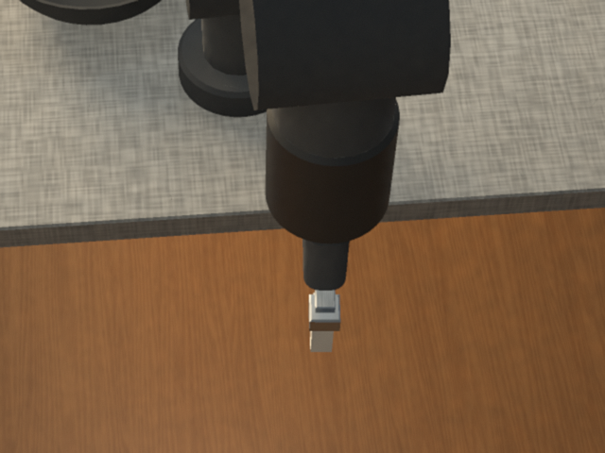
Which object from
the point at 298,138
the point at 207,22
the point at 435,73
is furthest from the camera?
the point at 207,22

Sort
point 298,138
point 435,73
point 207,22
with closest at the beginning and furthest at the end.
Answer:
1. point 435,73
2. point 298,138
3. point 207,22

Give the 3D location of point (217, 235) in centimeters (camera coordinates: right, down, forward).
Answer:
(-11.8, 1.3, 223.2)

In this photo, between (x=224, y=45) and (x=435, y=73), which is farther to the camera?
(x=224, y=45)

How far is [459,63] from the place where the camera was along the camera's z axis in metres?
1.48

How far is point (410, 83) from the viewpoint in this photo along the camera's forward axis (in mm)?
750

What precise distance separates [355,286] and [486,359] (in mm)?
205

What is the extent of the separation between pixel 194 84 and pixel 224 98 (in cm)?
3.1

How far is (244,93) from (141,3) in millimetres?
126

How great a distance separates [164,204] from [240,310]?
0.80 meters

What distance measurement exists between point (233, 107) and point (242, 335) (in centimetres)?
76.9

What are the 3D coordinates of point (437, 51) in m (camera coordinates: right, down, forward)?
(0.062, -0.081, 0.737)

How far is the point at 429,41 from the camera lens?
733mm

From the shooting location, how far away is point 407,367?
6.958 ft

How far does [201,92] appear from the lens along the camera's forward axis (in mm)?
1414

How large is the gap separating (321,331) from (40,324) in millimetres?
1265

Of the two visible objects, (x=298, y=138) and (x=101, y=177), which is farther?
(x=101, y=177)

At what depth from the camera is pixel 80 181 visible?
138.7 centimetres

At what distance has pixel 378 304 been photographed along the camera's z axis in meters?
2.17

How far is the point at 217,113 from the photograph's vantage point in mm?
1428

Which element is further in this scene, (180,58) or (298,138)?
(180,58)

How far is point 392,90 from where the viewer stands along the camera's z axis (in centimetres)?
75.4

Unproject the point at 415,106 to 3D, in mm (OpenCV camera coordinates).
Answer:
(102, -109, 1446)
